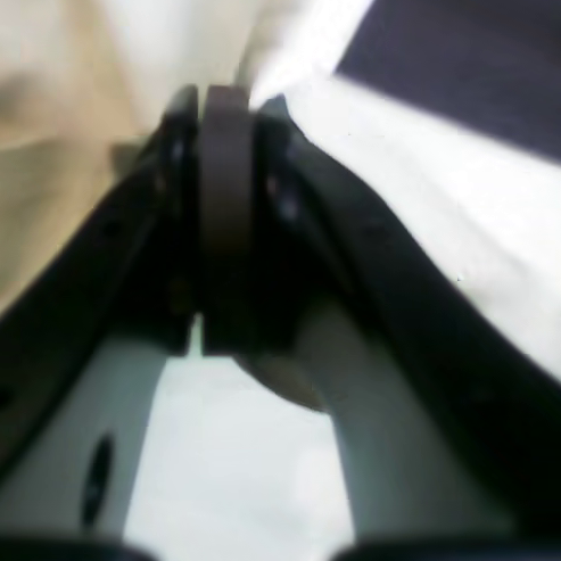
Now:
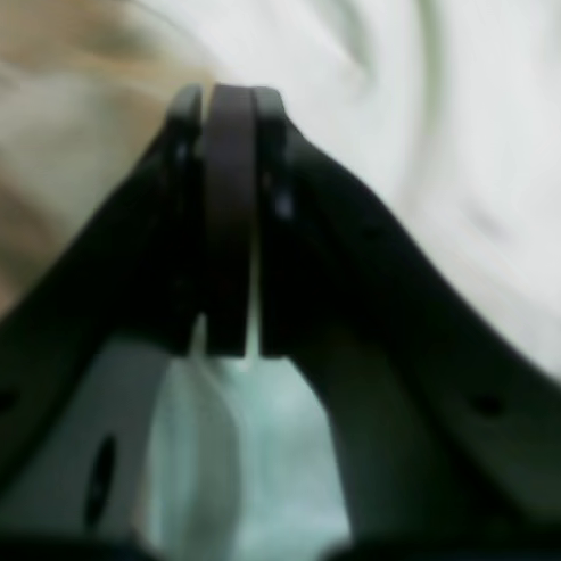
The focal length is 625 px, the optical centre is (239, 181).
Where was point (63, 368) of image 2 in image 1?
on the gripper
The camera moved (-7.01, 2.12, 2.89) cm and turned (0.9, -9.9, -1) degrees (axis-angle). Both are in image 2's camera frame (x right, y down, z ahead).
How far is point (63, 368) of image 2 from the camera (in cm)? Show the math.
In image 1: it moves with the camera, so can't triangulate
Depth ≈ 6.2 cm
